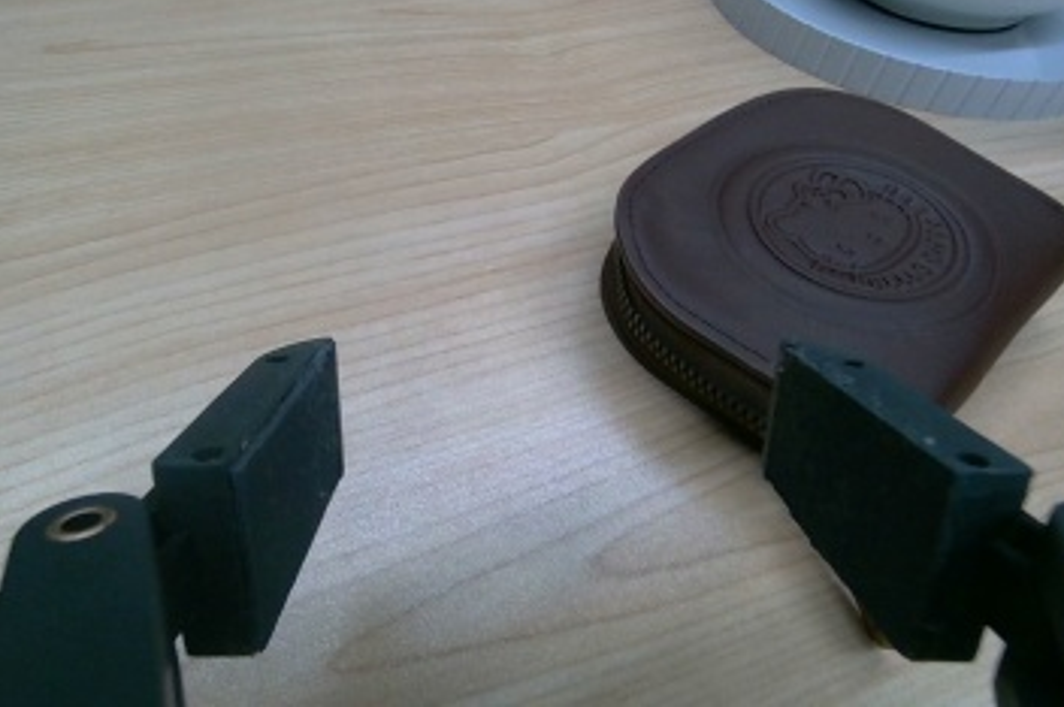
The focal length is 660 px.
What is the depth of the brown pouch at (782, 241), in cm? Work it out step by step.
Actual size ≈ 8.4 cm
Endpoints: (653, 157), (982, 371)
Size in the image = √((982 - 653)² + (371 - 157)²) = 392 px
Depth = focal length × actual size / size in the image = 660 × 8.4 / 392 = 14.1 cm
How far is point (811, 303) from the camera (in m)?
0.137
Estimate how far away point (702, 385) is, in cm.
13.8
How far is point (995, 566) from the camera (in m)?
0.066
